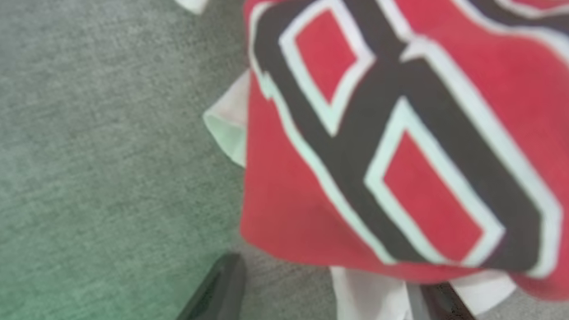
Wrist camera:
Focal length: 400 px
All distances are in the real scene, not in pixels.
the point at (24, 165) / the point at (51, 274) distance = 2 cm
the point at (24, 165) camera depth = 9 cm
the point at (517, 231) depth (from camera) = 5 cm
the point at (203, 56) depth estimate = 10 cm
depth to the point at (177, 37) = 10 cm
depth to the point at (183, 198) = 9 cm
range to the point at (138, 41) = 10 cm
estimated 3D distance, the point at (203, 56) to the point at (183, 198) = 3 cm
